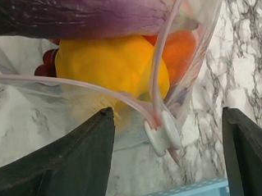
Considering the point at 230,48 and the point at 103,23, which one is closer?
the point at 103,23

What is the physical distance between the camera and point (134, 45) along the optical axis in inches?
8.69

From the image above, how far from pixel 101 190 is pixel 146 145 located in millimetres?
296

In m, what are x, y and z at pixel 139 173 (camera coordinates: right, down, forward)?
(0.011, 0.094, 0.416)

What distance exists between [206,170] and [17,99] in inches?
10.06

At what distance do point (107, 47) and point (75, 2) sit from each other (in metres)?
0.041

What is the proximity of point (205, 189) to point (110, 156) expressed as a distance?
23.1 centimetres

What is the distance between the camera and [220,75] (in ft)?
1.523

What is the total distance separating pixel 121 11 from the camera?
0.202 m

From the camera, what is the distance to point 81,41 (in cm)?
21.9

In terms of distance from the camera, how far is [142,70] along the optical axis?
8.56 inches

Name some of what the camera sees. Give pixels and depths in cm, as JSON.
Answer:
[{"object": "protruding purple eggplant", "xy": [49, 2], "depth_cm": 18.1}]

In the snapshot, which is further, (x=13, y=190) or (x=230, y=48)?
(x=230, y=48)

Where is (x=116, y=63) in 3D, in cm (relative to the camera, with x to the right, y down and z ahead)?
(-0.9, -2.3, 21.5)

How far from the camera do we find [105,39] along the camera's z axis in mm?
216

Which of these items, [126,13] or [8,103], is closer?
[126,13]

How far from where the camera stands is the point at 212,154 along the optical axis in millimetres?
444

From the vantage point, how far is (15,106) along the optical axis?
0.392m
